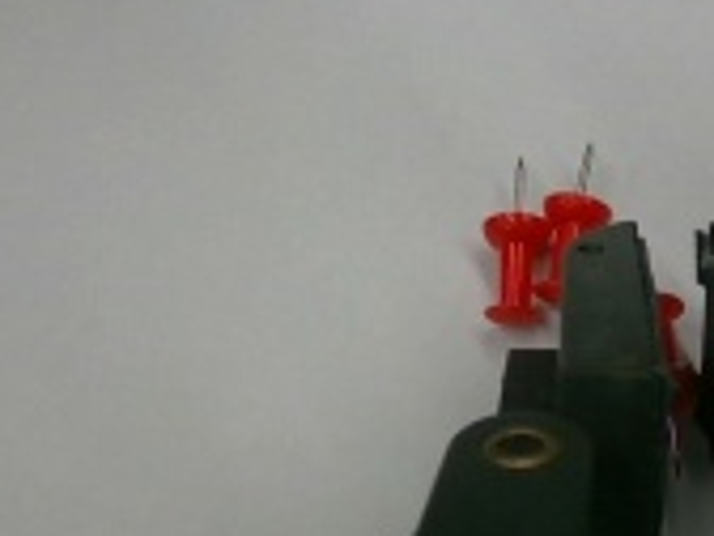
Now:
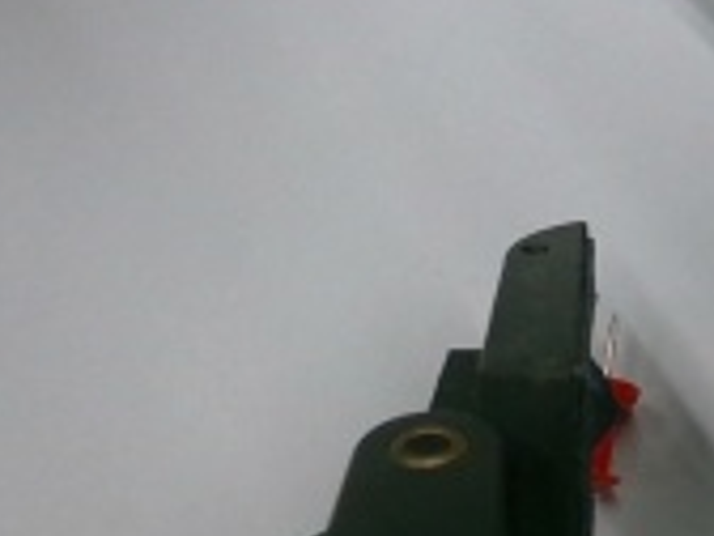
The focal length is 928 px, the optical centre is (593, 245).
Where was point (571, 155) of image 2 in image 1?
[558, 7]
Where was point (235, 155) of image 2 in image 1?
[225, 4]
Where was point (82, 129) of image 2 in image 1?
out of view
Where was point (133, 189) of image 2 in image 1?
[123, 35]
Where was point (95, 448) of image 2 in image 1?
[78, 272]
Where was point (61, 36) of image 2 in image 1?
out of view
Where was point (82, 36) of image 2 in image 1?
out of view
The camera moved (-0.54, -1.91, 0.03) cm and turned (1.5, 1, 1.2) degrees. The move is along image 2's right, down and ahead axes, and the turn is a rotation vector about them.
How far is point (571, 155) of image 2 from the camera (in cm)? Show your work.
Same point in image 1: (558, 7)
Lens distortion: small
Corrected for the turn = (558, 7) rotated by (-1.5, -1, -1.2) degrees = (537, 33)
Disparity in y = 33 − 155 = -122 px
Pixels from centre = 33 − 245 = -212 px
Depth = (focal length × move down − pixels from centre × move ahead) ÷ disparity = (928 × (-1.91) − (-212) × 0.03) ÷ (-122) = (-1772.48 − (-6.36)) ÷ (-122) = -1766.12 ÷ (-122) = 14.5 cm
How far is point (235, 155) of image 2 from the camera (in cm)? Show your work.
Same point in image 1: (225, 4)
Lens distortion: small
Corrected for the turn = (225, 4) rotated by (-1.5, -1, -1.2) degrees = (204, 36)
Disparity in y = 36 − 155 = -119 px
Pixels from centre = 36 − 245 = -209 px
Depth = (focal length × move down − pixels from centre × move ahead) ÷ disparity = (928 × (-1.91) − (-209) × 0.03) ÷ (-119) = (-1772.48 − (-6.27)) ÷ (-119) = -1766.21 ÷ (-119) = 14.8 cm
